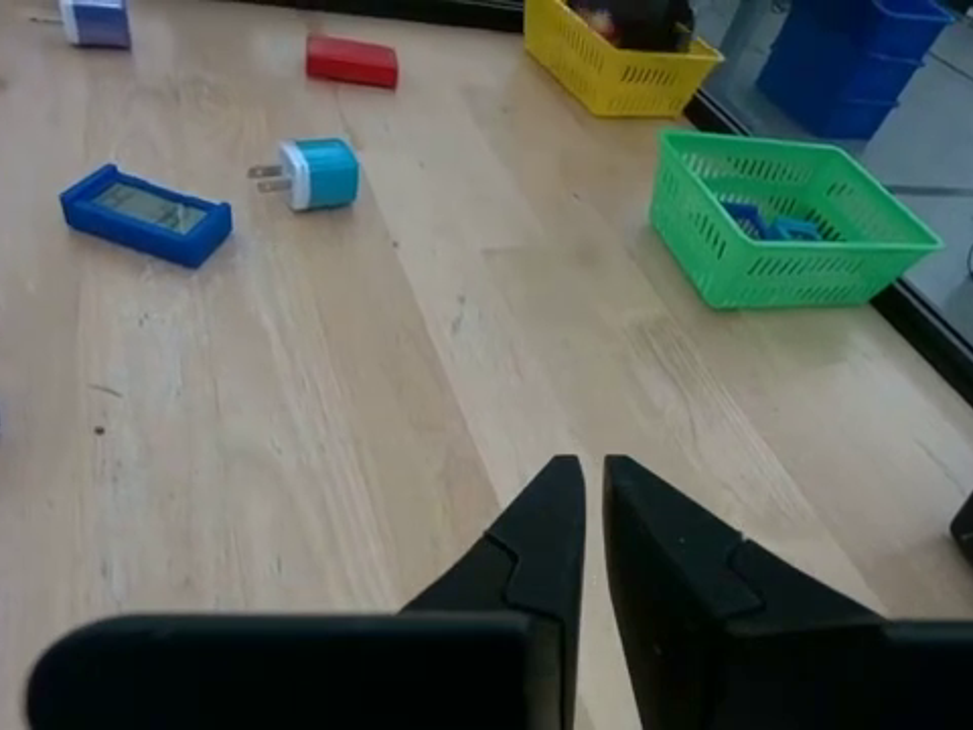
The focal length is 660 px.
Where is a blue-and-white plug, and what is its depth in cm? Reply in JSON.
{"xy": [317, 171], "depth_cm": 33.2}
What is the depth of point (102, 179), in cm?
29.9
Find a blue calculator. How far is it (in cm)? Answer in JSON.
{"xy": [120, 209], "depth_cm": 29.4}
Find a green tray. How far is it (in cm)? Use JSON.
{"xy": [795, 179], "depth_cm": 45.2}
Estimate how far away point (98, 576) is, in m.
0.200
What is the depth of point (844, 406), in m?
0.351
